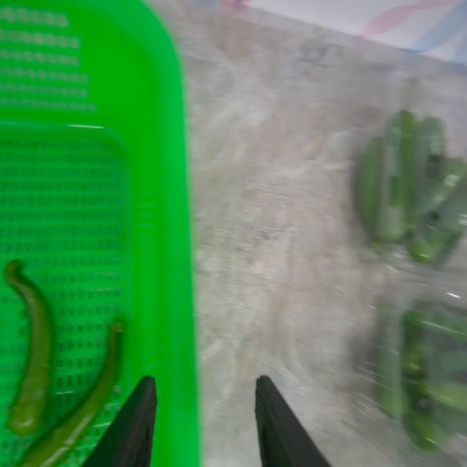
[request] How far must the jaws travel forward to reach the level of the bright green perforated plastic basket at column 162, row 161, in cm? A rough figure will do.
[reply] 8 cm
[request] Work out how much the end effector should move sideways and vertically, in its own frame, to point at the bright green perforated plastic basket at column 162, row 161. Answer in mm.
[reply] Left by 24 mm; up by 59 mm
